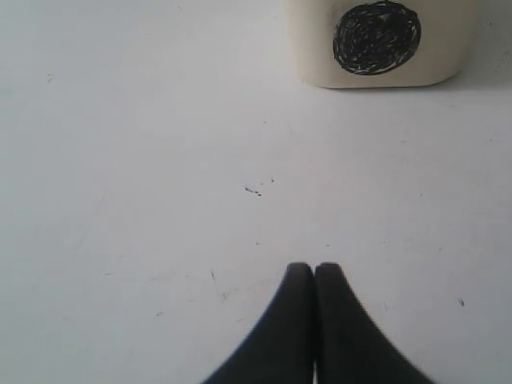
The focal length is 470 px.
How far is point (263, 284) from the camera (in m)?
0.264
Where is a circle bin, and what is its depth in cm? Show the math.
Pixel: (371, 23)
Endpoints: (286, 24), (474, 24)
Span in pixels = 474 - 286 = 188 px
Real span: about 14.3 cm
Depth = focal length * real span / span in pixels = 470 * 14.3 / 188 = 35.8 cm
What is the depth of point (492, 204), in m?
0.303
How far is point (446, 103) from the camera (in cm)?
38.6
